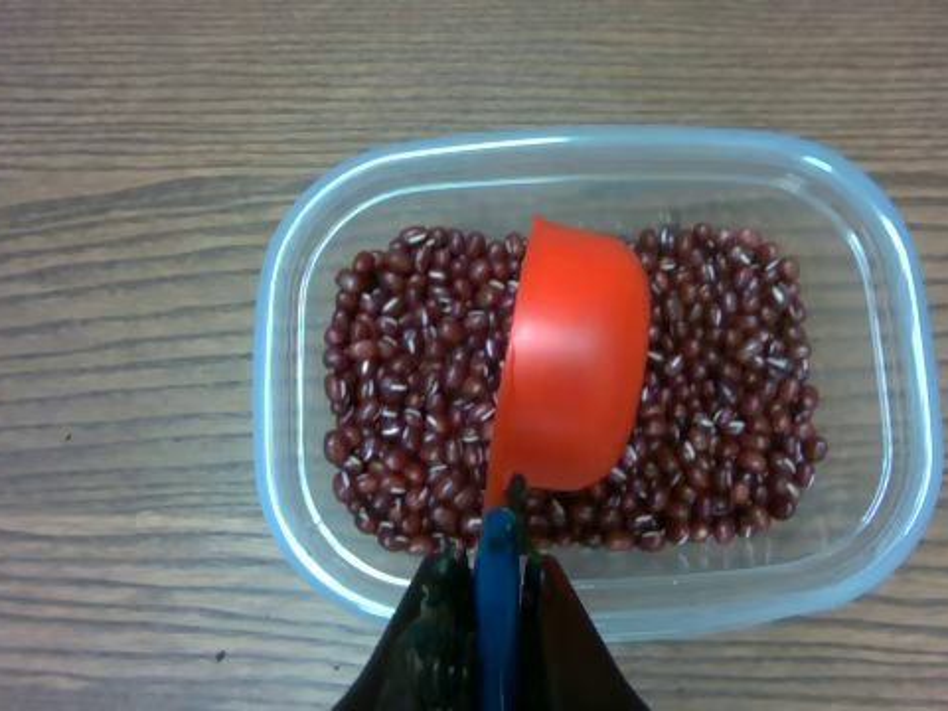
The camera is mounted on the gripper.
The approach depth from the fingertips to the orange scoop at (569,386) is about 2 in.
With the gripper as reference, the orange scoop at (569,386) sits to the right.
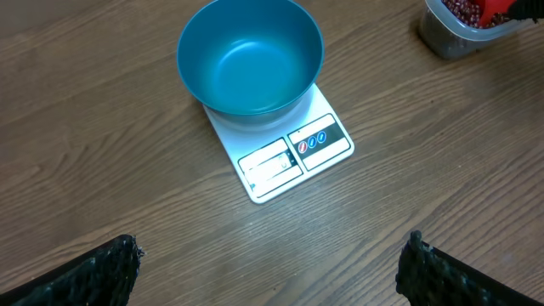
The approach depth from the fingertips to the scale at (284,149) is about 10 in.
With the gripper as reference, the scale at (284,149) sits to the right.
